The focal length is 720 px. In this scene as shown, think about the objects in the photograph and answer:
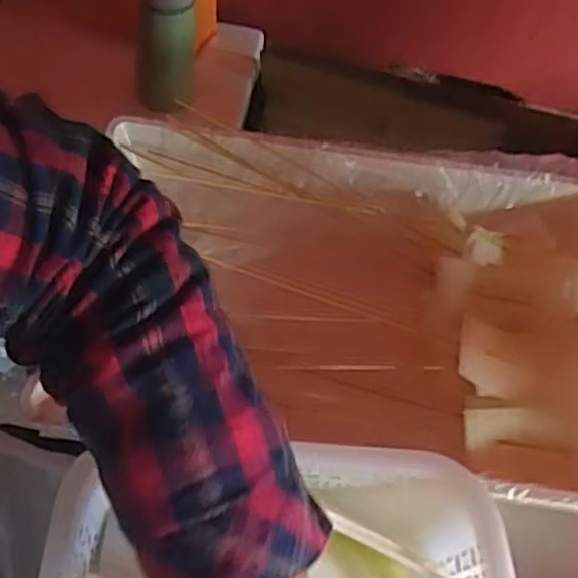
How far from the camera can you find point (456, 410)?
0.487 m

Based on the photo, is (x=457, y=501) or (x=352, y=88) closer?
(x=457, y=501)

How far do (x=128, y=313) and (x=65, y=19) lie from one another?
79.0 centimetres

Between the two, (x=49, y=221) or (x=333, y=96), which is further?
(x=333, y=96)

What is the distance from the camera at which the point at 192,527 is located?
273mm

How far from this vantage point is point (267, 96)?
0.949m

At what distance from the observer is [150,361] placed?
0.949ft

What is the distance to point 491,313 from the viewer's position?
498 mm

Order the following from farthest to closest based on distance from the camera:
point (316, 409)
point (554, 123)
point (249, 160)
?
point (554, 123) → point (249, 160) → point (316, 409)

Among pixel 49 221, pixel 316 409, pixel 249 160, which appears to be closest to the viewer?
pixel 49 221

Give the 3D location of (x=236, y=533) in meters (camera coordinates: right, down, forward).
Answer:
(-0.020, 0.091, 0.277)

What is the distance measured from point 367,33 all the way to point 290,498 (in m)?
0.983

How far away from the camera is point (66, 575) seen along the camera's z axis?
0.367 meters

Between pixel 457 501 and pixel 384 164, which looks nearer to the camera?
pixel 457 501

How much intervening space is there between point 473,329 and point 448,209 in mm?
124

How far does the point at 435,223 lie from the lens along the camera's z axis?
1.801 ft

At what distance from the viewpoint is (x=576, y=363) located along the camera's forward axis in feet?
1.536

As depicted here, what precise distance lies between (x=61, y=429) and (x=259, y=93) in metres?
0.645

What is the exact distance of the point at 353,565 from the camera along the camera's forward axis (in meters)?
0.411

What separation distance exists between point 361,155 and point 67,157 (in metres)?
0.316

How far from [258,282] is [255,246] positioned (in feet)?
0.149

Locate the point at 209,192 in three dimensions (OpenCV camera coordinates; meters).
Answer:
(-0.062, -0.075, 0.550)

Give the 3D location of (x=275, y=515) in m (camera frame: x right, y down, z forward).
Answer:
(-0.006, 0.088, 0.289)
